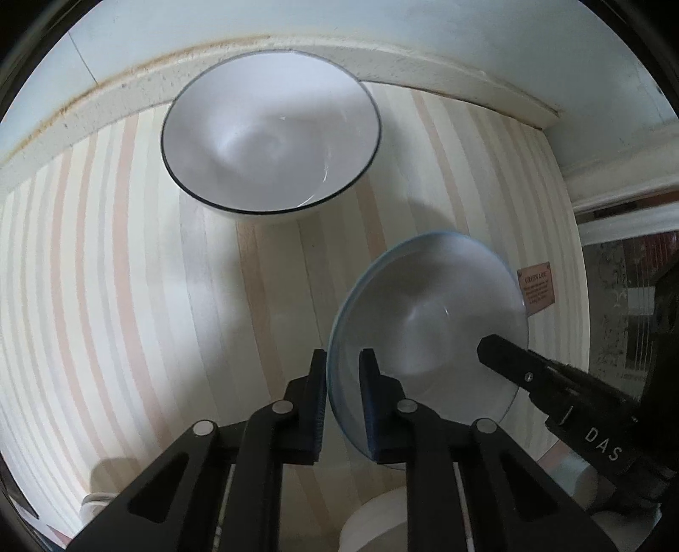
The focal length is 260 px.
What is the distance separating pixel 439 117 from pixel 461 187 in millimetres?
77

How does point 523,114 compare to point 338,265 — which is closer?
point 338,265

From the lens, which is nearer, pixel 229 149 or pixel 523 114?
pixel 229 149

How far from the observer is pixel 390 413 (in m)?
0.07

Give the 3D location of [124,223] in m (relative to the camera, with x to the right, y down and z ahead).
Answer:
(-0.147, -0.045, 0.129)

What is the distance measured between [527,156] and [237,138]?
0.33 meters

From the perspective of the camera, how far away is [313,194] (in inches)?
6.43

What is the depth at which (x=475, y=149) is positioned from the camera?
20.6cm

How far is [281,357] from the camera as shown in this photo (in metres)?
0.15

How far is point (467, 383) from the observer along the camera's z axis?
0.444ft

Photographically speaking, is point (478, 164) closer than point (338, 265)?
No

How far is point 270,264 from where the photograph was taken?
15.5cm

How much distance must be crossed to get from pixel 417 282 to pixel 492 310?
1.87 inches

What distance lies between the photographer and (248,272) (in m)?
0.15

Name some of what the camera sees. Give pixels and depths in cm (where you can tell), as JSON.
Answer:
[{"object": "blue-rimmed bowl", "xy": [428, 314], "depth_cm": 15.1}, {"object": "striped tablecloth", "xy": [106, 297]}, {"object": "cream ledge", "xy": [106, 102]}]

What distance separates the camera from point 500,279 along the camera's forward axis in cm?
12.1

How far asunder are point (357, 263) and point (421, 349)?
0.225ft

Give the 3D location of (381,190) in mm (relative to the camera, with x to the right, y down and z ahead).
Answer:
(30, -71, 175)
